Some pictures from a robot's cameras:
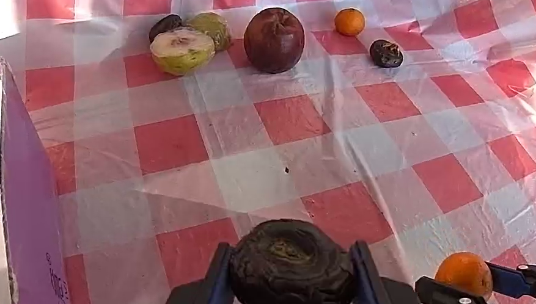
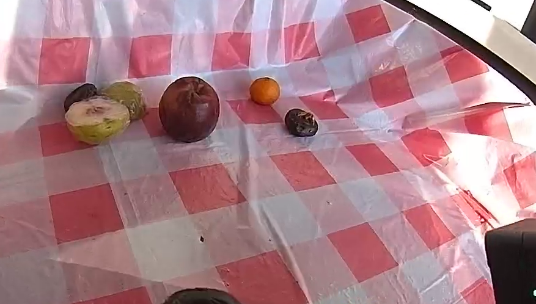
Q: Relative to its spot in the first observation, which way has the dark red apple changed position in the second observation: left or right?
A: left
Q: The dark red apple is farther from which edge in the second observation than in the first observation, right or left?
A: right
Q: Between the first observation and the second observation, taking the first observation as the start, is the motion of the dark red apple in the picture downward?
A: yes
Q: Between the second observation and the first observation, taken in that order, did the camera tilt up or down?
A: down
